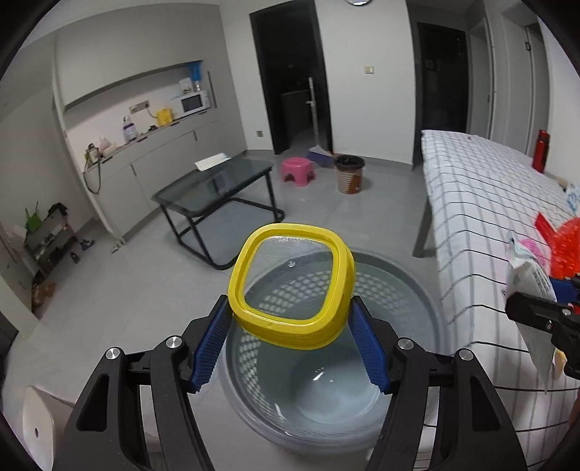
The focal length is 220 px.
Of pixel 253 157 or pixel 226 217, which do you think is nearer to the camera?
pixel 226 217

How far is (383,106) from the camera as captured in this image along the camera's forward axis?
178.8 centimetres

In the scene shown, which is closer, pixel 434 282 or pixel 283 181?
pixel 434 282

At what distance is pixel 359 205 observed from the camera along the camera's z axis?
166.4 centimetres

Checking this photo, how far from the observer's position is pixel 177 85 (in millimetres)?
1895

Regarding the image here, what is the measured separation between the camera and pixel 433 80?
2.11 metres

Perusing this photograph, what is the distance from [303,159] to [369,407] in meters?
2.04

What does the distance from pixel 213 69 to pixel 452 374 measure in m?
3.06

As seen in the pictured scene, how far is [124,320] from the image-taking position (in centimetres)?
108.8

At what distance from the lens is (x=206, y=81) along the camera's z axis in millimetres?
2013

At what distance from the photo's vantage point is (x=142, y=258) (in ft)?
5.05

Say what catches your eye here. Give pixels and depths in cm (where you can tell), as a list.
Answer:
- checked cover [482, 203]
- yellow-rimmed lid [293, 282]
- glass-topped table [217, 184]
- pink stool [298, 170]: 194.5 cm
- round grey perforated basket [410, 286]: 25.5 cm
- small waste bin [349, 173]: 167.5 cm

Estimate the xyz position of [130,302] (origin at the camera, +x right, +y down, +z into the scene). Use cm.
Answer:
(-110.1, 40.9, 119.9)

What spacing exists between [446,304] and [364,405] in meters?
0.25

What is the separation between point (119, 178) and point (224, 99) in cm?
161.6

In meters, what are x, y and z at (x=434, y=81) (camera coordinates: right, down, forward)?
(2.103, -2.372, 2.106)

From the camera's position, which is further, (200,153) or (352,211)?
(200,153)

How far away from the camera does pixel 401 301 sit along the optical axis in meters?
0.28
